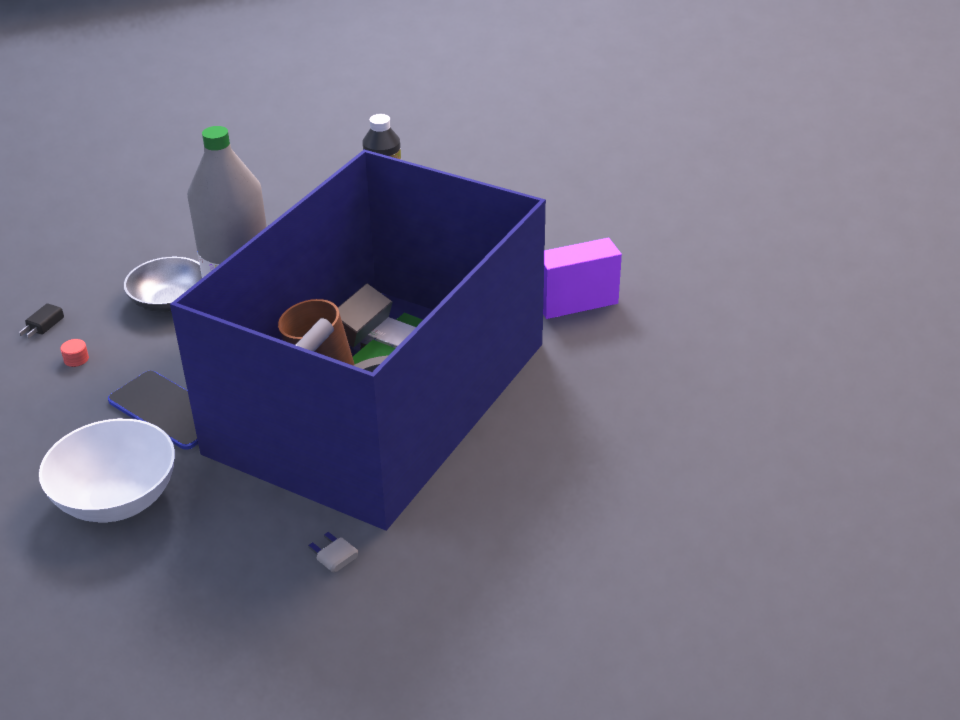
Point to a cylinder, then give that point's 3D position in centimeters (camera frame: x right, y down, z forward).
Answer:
(74, 353), at (-51.7, -0.8, 161.9)

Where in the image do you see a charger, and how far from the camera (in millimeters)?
[42, 320], 1681 millimeters

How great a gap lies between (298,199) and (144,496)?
70.3cm

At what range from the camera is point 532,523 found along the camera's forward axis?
1405 millimetres

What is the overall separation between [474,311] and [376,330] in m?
0.23

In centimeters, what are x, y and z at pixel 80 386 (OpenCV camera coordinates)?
(-50.4, 3.3, 160.1)

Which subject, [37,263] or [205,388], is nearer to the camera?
[205,388]

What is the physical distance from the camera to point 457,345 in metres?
1.42

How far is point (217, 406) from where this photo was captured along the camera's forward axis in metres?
1.43

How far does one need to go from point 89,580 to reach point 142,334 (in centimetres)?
43.2

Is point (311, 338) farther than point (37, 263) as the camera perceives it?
No

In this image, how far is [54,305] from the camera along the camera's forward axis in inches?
67.20

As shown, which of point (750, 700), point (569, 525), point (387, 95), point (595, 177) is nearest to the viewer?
point (750, 700)

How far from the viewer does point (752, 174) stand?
1990 millimetres

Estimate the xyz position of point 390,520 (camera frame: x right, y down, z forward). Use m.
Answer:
(-0.099, 0.177, 1.400)

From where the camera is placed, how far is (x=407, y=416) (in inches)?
53.50

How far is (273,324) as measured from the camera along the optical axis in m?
1.55

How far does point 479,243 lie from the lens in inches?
63.22

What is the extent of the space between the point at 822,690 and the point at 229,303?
29.97 inches
